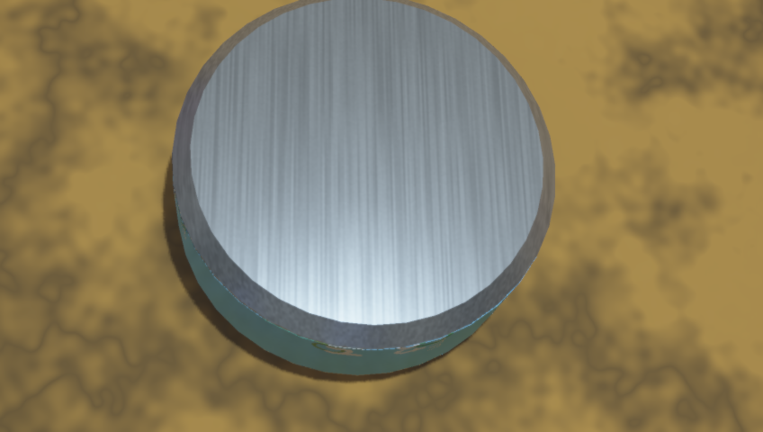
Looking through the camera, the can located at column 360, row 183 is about 22.3 centimetres away.
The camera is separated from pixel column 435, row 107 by 23.1 centimetres.
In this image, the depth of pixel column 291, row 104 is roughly 22.7 centimetres.
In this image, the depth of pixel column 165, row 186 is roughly 25.4 centimetres.
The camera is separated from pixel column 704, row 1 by 29.4 centimetres.
